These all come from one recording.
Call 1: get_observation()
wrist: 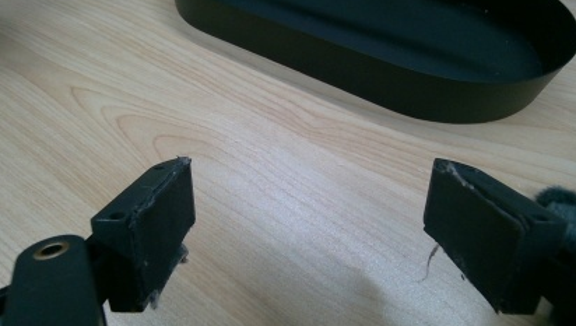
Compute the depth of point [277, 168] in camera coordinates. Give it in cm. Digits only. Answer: 15.5
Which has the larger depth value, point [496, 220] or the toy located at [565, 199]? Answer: toy located at [565, 199]
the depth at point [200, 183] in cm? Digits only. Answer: 14.9
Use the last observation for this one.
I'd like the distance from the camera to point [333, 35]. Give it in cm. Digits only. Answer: 22.3
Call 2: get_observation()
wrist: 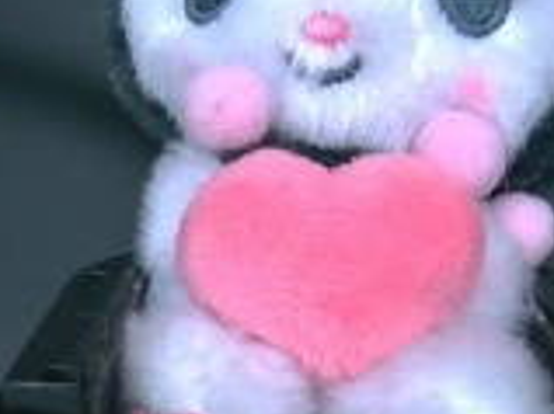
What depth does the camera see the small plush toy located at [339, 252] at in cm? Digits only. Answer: 6.8
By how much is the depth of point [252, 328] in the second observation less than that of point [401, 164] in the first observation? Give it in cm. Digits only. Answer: 9.0
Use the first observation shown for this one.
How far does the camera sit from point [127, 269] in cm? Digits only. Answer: 6.5
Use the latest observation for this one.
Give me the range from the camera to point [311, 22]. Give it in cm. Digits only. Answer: 7.5
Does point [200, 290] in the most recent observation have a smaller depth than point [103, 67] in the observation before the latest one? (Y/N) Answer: Y
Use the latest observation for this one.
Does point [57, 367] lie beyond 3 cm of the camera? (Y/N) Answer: Y
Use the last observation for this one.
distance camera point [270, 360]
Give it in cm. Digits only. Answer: 6.8
